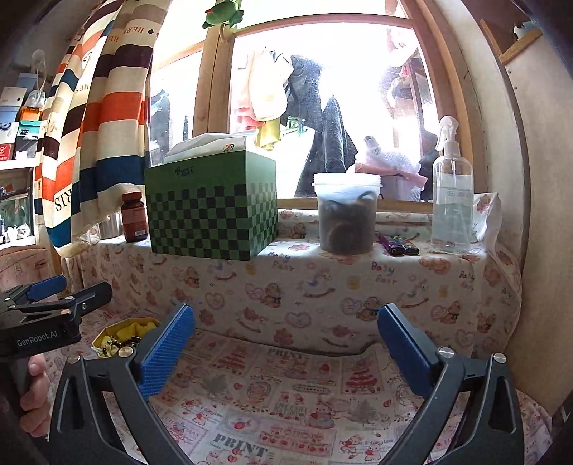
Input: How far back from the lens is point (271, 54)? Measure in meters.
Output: About 0.596 m
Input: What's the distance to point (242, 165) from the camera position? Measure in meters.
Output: About 0.237 m
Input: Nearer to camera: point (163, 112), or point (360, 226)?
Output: Point (360, 226)
